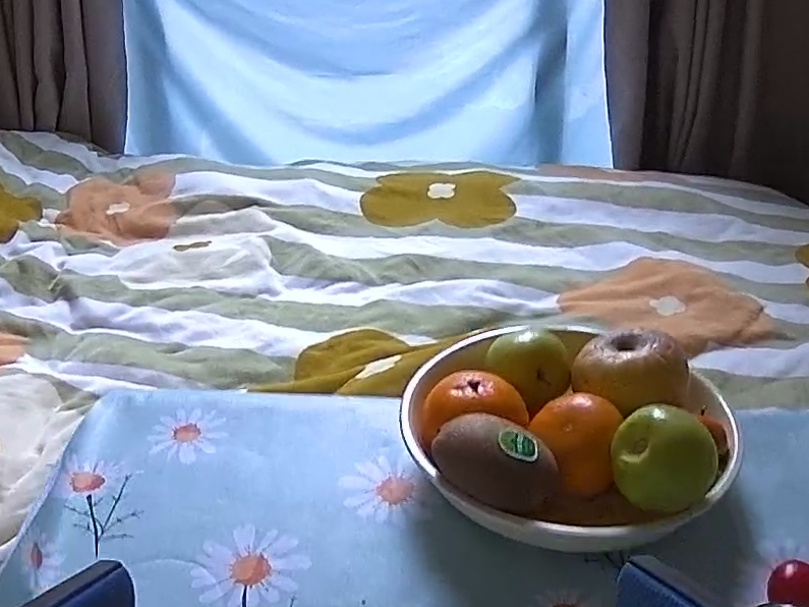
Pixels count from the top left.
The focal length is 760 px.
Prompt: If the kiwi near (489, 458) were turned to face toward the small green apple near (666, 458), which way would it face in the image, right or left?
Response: Right.

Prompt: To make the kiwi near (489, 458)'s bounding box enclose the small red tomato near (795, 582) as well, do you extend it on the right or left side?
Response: Right.

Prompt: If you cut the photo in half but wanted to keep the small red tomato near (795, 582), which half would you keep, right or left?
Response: Right.

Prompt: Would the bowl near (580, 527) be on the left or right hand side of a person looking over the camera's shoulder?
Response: Right.

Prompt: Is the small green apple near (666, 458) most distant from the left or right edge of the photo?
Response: Left.

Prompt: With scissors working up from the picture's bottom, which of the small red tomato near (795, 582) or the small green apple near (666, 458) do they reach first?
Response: The small red tomato.

